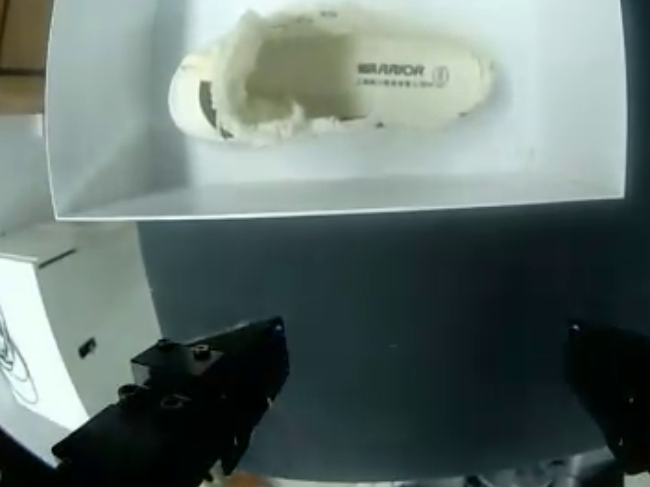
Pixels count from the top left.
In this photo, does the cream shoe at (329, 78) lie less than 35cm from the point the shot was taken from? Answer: yes
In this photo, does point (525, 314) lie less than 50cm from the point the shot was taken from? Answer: yes
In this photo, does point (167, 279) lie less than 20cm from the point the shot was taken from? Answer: no
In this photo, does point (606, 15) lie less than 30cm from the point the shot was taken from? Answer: yes
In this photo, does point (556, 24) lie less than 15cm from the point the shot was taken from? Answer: no
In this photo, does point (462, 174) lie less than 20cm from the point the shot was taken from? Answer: no
